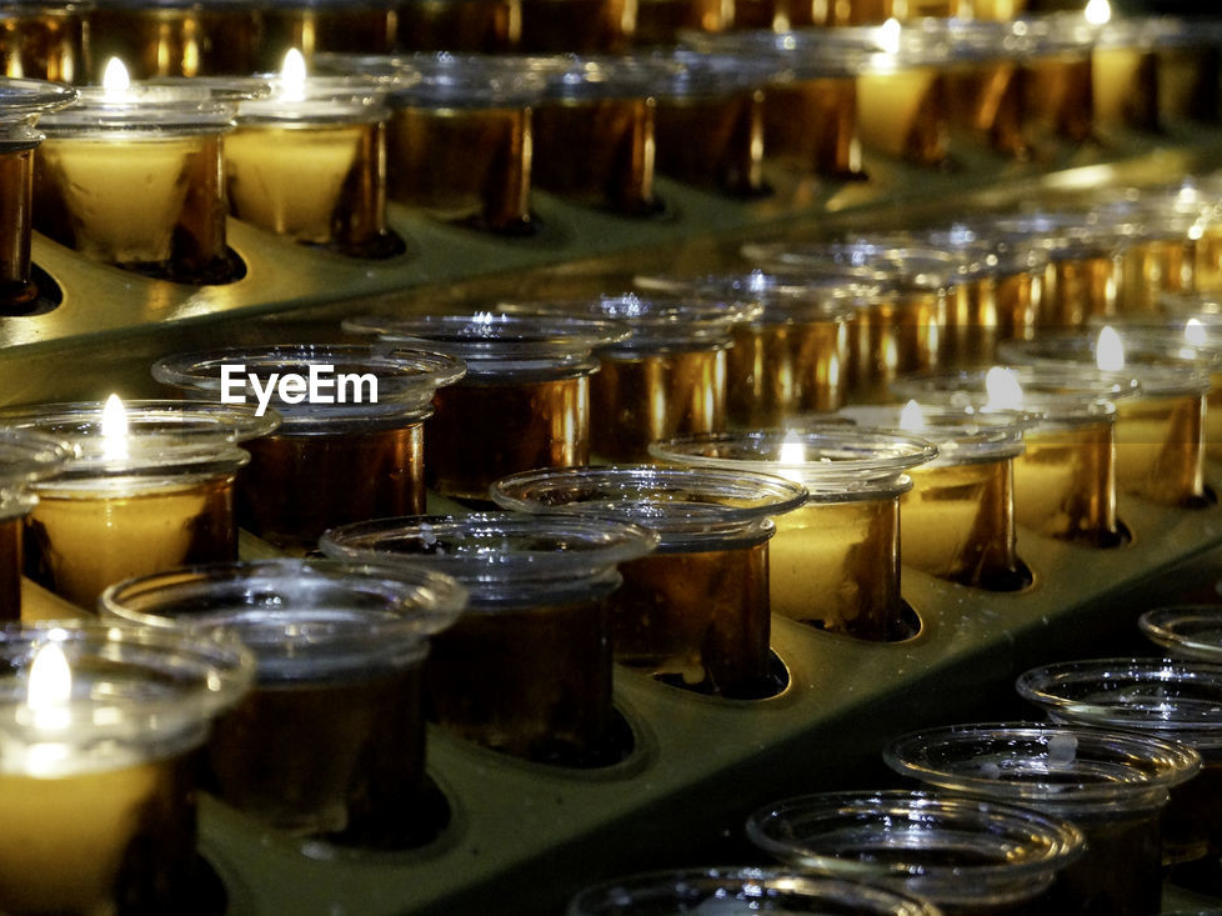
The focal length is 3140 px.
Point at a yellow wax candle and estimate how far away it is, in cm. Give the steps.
Location: (129, 534)
Edge pixels: (31, 549), (233, 515)
Apparent span = sqrt((233 - 31)^2 + (549 - 515)^2) = 205 px
Physical span: about 4.3 cm
Depth = focal length * physical span / apparent span = 3140 * 4.3 / 205 = 65.9 cm
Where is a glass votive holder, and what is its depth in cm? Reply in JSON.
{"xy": [73, 751], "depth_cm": 55.0}
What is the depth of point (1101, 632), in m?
0.890
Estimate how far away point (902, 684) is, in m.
0.778
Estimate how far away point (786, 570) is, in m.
0.790
